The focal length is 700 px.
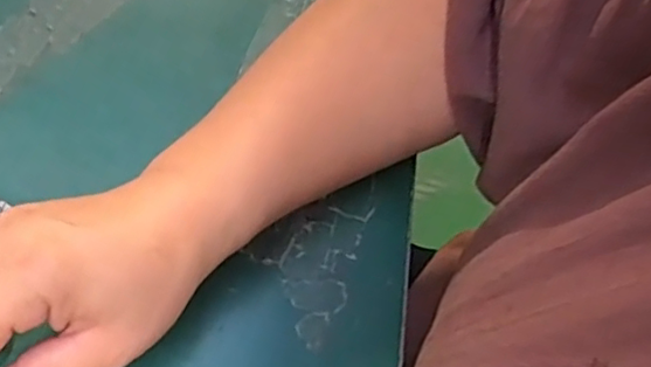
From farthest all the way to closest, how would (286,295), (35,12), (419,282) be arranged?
(419,282) → (35,12) → (286,295)

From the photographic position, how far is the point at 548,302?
9.40 inches

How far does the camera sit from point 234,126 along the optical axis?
0.283 meters

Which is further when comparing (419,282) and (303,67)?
(419,282)

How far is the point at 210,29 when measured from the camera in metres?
0.381

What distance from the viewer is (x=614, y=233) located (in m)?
0.234

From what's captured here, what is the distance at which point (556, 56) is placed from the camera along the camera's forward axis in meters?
0.282

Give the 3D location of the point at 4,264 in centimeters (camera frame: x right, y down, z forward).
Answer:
(-10.3, 2.6, 21.1)

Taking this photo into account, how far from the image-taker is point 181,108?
0.355 meters

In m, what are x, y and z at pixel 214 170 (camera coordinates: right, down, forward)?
(-0.043, -0.005, 0.268)

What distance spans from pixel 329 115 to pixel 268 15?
0.391 feet

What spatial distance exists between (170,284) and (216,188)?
0.042 metres

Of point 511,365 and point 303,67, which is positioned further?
point 303,67

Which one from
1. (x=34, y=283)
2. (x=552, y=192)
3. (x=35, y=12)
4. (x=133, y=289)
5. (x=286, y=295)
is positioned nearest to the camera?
(x=34, y=283)

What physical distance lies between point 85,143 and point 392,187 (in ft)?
0.503

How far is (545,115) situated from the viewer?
29.5 centimetres

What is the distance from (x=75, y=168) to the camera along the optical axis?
32.6cm

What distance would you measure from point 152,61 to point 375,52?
0.124 m

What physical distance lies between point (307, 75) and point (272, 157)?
0.041 m

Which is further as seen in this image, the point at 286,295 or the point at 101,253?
the point at 286,295

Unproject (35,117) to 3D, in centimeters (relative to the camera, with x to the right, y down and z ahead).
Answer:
(-14.5, -3.4, 33.3)

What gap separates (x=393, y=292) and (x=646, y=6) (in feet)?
0.504

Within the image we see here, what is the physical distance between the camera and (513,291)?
0.257m
